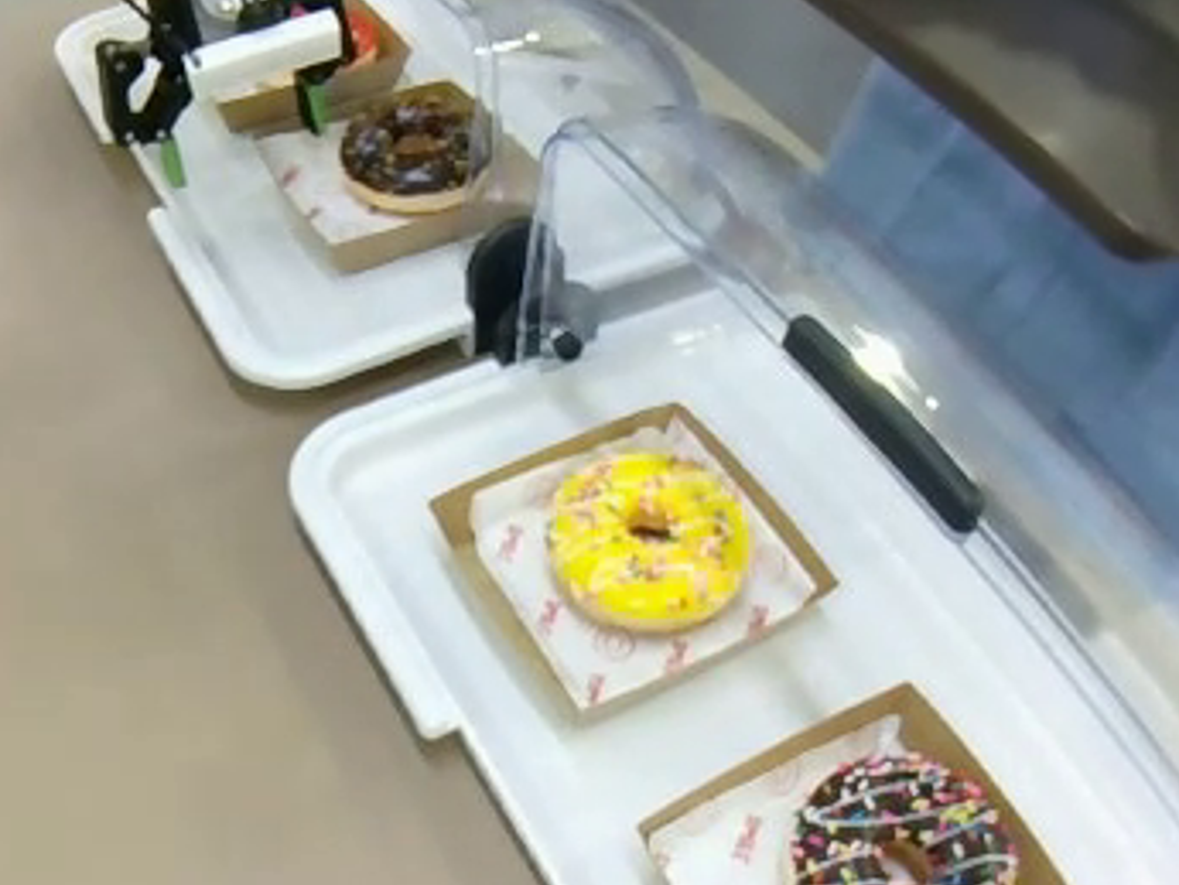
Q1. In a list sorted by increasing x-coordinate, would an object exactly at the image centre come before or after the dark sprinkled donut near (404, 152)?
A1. after

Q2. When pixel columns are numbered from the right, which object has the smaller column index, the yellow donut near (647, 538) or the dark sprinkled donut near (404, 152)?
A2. the yellow donut

